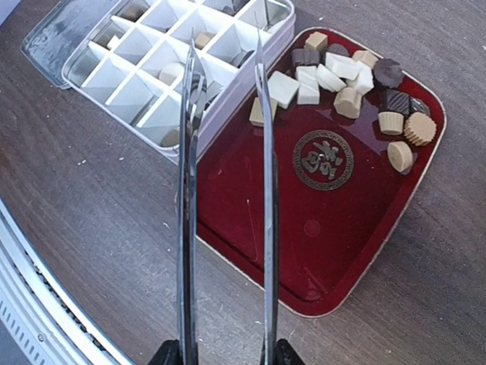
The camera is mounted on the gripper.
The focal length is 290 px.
[request] Going by the picture, should the white divided box located at 114,67 be shifted left or right to make it less off-centre?
[reply] right
[request] If the camera were level and pointing due north, would the white divided box located at 114,67 be toward the east or west?
[reply] west
